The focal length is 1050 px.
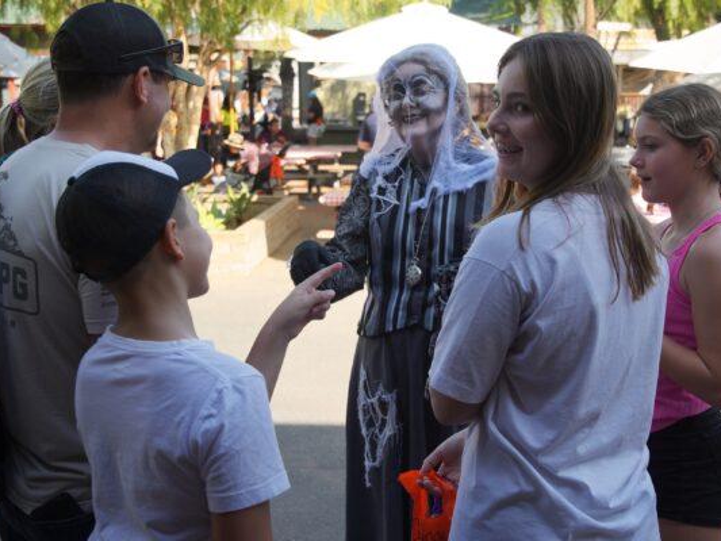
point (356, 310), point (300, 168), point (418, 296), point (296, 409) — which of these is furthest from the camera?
point (300, 168)

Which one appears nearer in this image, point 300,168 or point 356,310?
point 356,310

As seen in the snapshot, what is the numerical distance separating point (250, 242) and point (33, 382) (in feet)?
29.7

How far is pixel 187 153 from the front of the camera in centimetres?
219

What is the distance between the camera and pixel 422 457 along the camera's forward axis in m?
3.40

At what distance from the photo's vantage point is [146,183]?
6.04ft

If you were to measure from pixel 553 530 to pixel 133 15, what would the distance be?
149cm

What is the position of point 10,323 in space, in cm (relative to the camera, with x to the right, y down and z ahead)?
(-77, 12, 232)

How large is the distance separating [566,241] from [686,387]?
879mm

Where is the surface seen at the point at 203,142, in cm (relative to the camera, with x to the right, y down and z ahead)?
(-347, -283, 2334)

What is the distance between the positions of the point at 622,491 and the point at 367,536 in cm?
173

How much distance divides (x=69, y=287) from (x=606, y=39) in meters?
23.9

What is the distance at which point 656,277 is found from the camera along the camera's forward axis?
2.00 meters

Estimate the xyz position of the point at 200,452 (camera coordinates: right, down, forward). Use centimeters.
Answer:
(-26, 30, 175)

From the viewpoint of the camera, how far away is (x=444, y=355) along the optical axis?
1.94 meters

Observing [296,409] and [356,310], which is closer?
[296,409]

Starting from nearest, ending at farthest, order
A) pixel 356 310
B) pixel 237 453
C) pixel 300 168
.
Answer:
pixel 237 453
pixel 356 310
pixel 300 168

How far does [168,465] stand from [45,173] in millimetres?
825

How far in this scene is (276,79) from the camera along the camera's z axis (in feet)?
115

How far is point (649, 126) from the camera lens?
2731 mm

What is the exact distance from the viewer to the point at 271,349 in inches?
85.1

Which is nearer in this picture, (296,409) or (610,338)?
(610,338)

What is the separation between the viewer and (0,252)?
2315mm
